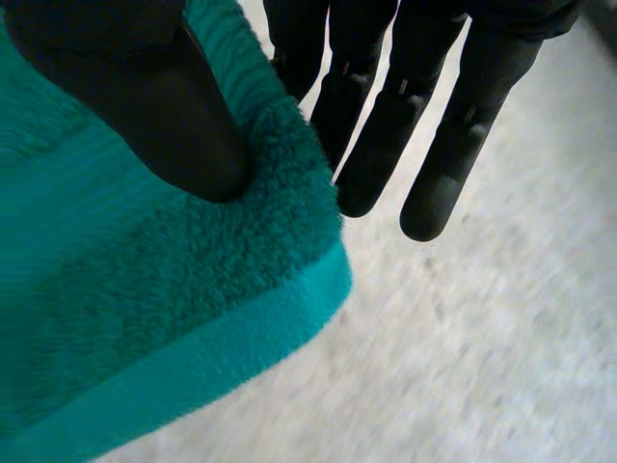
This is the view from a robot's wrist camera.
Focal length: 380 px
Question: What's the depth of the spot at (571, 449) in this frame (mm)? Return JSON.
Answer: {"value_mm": 496}

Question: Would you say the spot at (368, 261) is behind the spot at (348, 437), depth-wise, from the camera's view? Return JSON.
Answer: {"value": true}

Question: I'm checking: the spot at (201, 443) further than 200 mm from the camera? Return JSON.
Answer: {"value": true}

